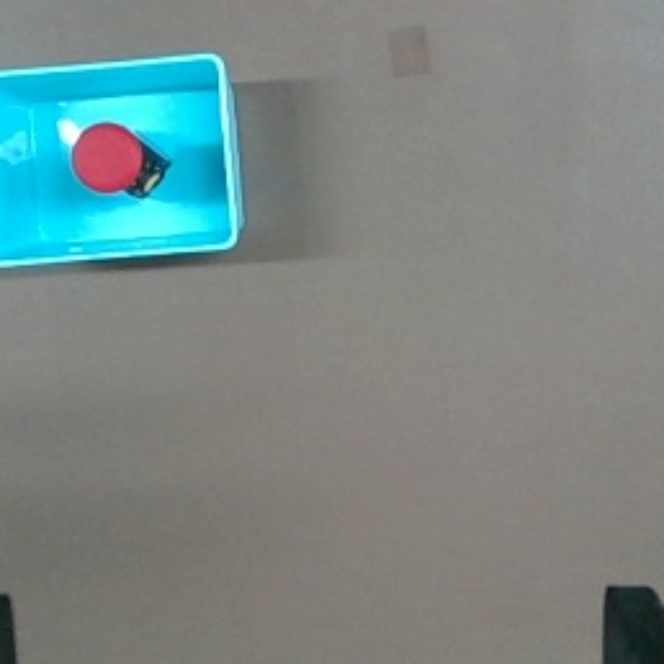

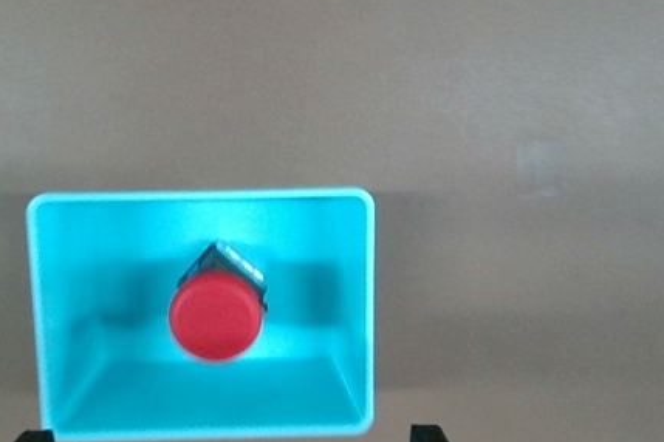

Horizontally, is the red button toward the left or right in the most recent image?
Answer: Left
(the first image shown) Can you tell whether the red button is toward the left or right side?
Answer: Left
